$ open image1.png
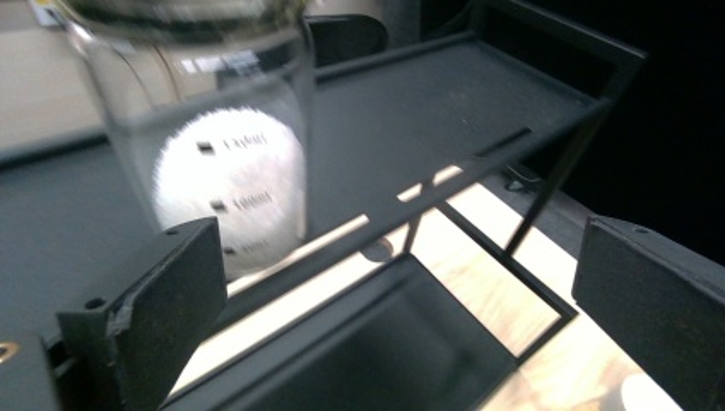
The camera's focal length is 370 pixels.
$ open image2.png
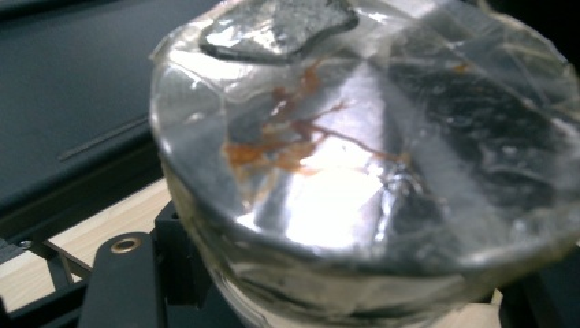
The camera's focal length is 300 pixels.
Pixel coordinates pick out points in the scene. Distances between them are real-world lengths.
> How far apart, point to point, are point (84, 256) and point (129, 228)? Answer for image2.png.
5.9 cm
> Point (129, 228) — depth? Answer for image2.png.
40.5 cm
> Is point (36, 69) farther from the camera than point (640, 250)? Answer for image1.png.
Yes
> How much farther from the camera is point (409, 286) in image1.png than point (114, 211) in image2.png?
6.4 cm
